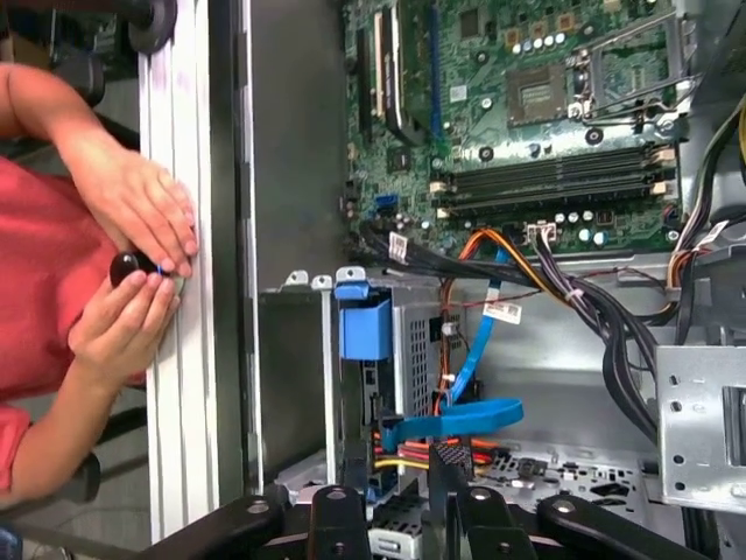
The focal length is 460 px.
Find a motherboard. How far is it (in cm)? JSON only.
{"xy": [514, 117], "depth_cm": 34.5}
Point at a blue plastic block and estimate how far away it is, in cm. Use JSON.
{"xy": [364, 326], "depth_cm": 24.1}
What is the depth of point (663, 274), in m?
0.307
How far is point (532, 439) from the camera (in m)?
0.358
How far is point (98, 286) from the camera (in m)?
0.683
